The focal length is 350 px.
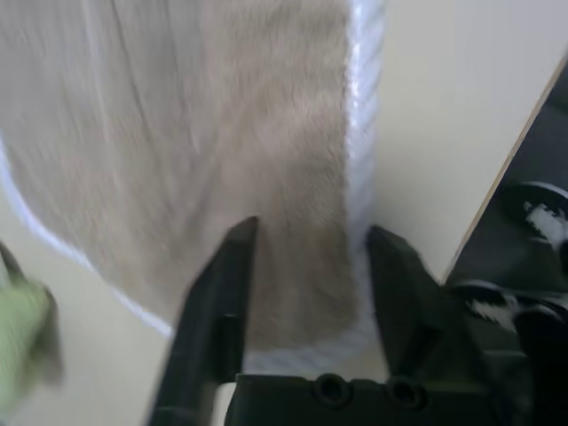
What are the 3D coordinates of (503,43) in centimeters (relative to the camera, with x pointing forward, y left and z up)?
(9.7, -6.2, 4.8)

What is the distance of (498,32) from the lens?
9.7 centimetres

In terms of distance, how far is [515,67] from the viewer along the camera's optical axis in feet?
0.322

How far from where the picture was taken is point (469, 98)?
0.105m

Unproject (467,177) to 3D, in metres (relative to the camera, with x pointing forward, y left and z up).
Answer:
(0.116, -0.061, 0.013)

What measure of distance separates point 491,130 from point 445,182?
2.1 cm

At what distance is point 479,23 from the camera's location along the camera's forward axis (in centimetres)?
9.7

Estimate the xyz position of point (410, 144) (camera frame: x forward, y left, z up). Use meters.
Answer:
(0.118, -0.042, 0.024)

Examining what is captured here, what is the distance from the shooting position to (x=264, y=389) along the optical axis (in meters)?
0.060

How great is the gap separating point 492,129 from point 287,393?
0.097 metres

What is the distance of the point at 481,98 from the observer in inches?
4.08

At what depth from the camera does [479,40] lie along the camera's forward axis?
9.9cm

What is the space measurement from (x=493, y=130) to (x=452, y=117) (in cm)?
1.3

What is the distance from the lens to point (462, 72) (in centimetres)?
10.3

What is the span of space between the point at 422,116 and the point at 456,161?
0.74 inches

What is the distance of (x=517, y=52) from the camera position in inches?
3.82

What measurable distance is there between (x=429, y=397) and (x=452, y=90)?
3.40 inches
